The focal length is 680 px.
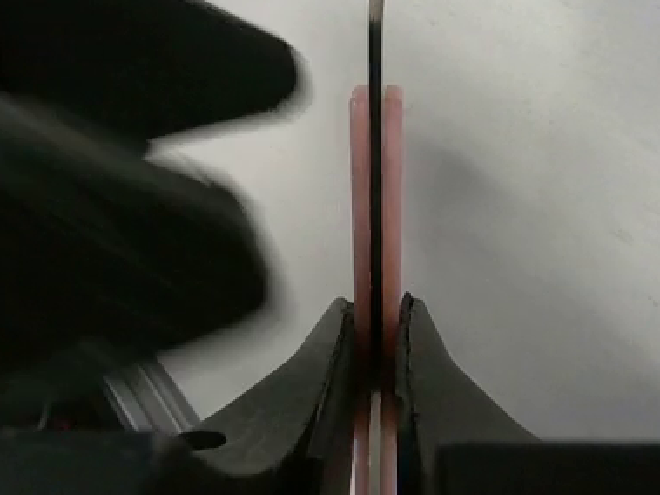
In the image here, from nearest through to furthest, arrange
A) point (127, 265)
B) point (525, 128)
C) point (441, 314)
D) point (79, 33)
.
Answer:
point (127, 265) → point (79, 33) → point (525, 128) → point (441, 314)

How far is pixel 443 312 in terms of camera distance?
0.257 meters

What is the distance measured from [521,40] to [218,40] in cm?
13.0

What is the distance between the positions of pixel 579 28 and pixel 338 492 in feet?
0.596

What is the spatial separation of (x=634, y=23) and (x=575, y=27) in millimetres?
21

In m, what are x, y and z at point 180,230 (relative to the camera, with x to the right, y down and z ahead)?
(-0.014, -0.002, 0.066)

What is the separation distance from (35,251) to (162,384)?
1.185ft

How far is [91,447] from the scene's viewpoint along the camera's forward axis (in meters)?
0.035

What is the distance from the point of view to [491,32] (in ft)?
0.795

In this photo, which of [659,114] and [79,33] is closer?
[79,33]

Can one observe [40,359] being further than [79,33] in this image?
No

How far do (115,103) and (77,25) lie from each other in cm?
1.7

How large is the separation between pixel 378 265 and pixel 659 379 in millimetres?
120

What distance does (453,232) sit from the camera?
0.832 ft

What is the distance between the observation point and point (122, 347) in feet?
0.230

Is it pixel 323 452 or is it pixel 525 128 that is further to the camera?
pixel 525 128

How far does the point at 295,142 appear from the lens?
0.323 meters

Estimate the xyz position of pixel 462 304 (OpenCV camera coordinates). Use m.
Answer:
(0.049, 0.021, 0.250)

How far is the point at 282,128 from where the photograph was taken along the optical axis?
330mm

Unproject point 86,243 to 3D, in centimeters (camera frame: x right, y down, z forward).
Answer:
(-2.2, 0.0, 6.5)

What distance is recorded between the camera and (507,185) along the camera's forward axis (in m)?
0.236

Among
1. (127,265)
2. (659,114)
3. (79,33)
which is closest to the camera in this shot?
(127,265)

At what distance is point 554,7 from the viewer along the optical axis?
0.732 feet
